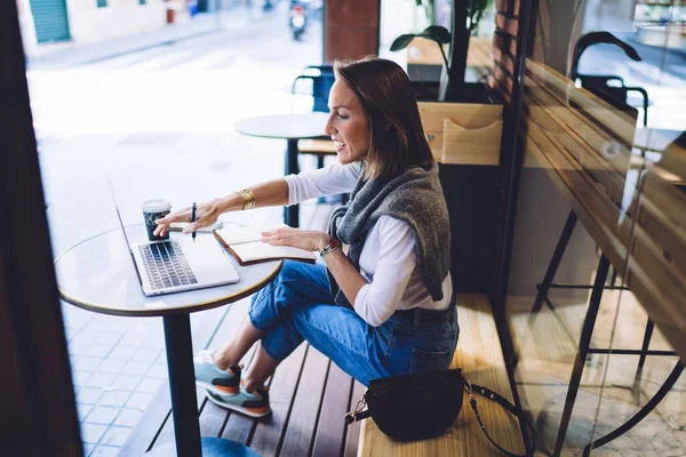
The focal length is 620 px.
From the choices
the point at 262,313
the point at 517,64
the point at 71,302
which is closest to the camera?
the point at 71,302

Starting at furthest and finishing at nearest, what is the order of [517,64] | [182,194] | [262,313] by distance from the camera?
1. [182,194]
2. [517,64]
3. [262,313]

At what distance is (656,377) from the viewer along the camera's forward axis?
3.50ft

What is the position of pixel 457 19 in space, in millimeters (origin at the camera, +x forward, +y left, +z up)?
(2818, -526, 955)

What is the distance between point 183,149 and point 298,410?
4383mm

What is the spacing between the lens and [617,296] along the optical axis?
1.27m

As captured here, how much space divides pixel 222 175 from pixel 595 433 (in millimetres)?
4399

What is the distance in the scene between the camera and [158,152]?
6.07 m

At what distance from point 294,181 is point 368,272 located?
1.88 ft

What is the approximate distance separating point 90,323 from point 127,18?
14694 mm

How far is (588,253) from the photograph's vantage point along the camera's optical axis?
160 centimetres

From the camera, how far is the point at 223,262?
1.71 m

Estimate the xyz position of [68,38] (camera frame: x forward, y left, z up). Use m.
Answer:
(13.55, 6.05, 4.19)

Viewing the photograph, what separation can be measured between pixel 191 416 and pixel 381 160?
3.06 feet

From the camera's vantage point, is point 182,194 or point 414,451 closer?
point 414,451

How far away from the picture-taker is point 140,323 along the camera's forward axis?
3068 millimetres

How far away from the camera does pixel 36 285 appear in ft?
1.20

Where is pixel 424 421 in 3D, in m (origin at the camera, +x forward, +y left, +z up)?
(1.66, -0.22, -0.52)

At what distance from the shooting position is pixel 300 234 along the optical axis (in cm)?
180

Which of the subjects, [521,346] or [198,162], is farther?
[198,162]

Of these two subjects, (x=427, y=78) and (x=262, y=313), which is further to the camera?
(x=427, y=78)

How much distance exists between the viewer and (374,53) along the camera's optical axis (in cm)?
581

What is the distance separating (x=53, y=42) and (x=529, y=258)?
43.8 ft
